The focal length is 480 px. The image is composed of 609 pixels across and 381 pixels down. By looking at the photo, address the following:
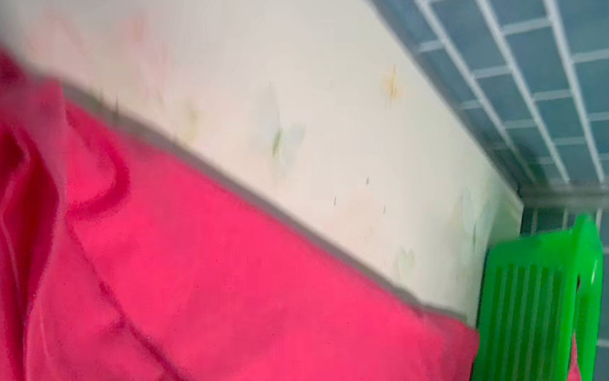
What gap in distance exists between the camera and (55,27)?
17.4 centimetres

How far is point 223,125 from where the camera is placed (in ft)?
0.796

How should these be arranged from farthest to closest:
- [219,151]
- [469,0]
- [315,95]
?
[469,0], [315,95], [219,151]

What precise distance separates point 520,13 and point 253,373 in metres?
0.341

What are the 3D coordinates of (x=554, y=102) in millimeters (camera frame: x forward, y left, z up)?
(547, -253, 77)

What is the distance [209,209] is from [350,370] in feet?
0.579

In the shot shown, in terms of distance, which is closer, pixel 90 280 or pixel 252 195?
pixel 90 280

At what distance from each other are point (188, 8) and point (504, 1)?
28.1cm

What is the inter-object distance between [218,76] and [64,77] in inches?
3.17

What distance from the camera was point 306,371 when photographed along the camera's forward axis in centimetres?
28.0

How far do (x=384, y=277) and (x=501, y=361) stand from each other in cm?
25.1

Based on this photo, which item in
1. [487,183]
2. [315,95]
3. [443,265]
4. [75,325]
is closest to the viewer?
[75,325]

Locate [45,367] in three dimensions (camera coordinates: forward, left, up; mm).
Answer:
(139, 84, -53)

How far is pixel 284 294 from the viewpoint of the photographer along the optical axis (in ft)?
0.854

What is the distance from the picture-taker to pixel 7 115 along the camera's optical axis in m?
0.133

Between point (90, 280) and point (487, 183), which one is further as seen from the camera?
point (487, 183)

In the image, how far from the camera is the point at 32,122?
13.4 cm

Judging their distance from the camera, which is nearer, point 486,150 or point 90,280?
point 90,280

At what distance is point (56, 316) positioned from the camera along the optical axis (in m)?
0.150

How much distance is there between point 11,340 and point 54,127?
0.063 m

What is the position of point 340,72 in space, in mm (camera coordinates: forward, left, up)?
(333, -20, 68)

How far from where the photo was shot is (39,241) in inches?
5.35

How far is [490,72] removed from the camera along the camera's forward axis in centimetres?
51.1
